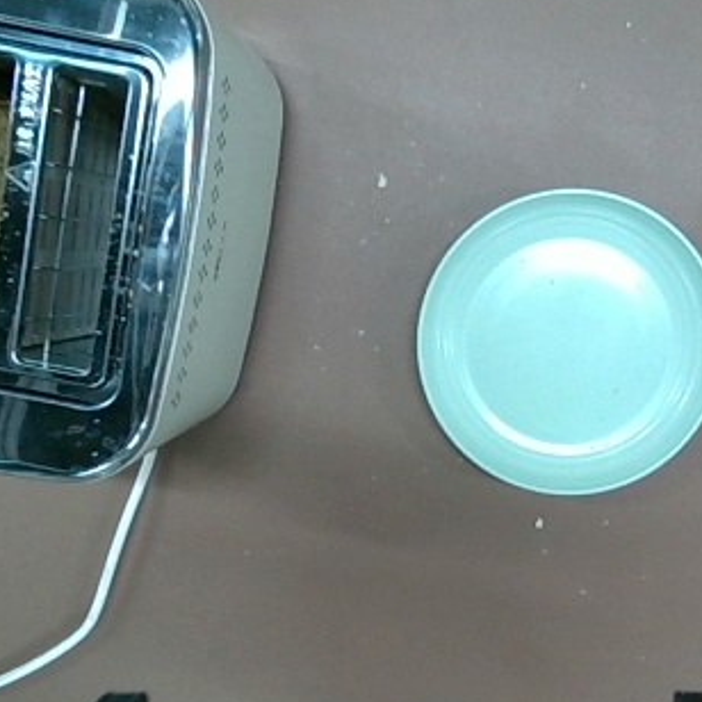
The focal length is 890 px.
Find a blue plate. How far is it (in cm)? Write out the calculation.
Position in the image: (570, 322)
Opposite edges: (570, 190), (570, 493)
Apparent size = 493 − 190 = 303 px
True size ≈ 19.8 cm
Distance = focal length × true size / apparent size = 890 × 19.8 / 303 = 58.2 cm
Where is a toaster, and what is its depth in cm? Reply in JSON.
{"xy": [105, 349], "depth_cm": 41.1}
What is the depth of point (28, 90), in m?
0.394
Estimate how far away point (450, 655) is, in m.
0.620
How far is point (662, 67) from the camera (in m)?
0.571
